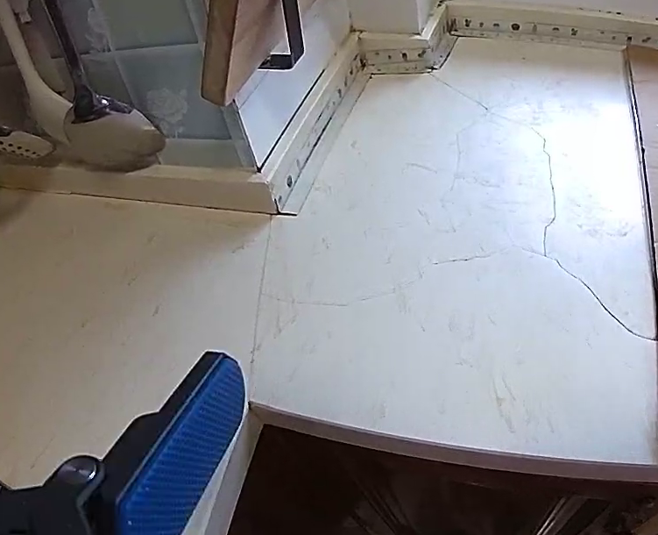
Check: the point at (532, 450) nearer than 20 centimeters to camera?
No.
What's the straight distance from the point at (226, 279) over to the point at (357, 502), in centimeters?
About 42.4 centimeters, straight-line.
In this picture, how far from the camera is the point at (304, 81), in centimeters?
The point at (304, 81) sits about 54.0 centimeters away.
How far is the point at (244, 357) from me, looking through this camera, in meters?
Approximately 0.421 meters.
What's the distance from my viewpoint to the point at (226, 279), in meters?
Approximately 0.472 meters.
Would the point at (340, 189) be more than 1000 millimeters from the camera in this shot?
No.
